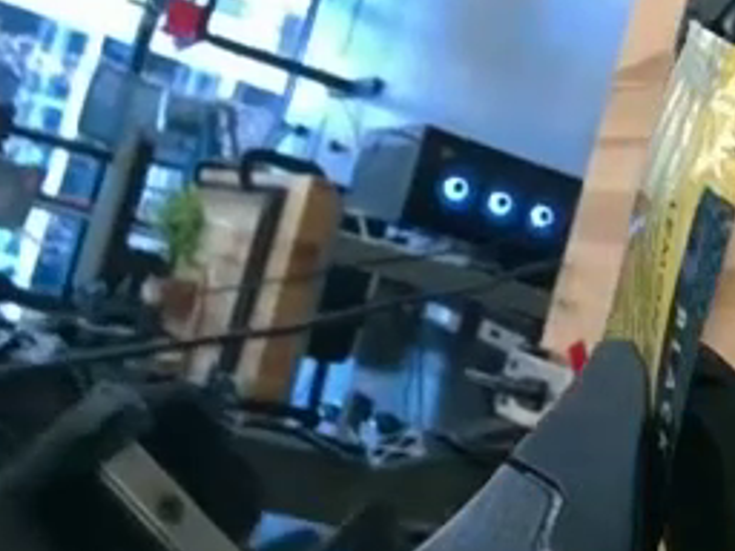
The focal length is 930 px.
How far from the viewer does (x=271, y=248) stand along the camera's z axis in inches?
63.20

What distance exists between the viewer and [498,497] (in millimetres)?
69

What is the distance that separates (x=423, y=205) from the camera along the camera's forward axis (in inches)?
84.90

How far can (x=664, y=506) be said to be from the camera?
0.09 meters

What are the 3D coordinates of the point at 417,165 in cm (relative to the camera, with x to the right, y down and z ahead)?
(12.1, -25.4, 216.7)

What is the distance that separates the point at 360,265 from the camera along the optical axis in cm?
160.8

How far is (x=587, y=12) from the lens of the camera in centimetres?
264.9

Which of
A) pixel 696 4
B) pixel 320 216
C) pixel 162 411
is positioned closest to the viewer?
pixel 162 411

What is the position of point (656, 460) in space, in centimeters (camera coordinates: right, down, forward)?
(2.7, 1.8, 8.6)

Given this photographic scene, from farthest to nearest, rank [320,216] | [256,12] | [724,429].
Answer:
[256,12], [320,216], [724,429]

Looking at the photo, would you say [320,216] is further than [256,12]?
No

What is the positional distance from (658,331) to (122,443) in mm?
136

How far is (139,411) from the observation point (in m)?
0.20

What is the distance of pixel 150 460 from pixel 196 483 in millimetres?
19

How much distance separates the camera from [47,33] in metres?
4.71

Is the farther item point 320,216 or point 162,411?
point 320,216

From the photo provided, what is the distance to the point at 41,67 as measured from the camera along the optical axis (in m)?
4.72

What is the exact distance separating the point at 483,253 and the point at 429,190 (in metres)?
0.19

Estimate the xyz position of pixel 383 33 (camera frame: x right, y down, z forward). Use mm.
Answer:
(89, -1174, 4577)

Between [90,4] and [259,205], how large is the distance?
3389 mm

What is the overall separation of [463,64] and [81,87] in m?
2.10

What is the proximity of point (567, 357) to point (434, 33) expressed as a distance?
333.5cm
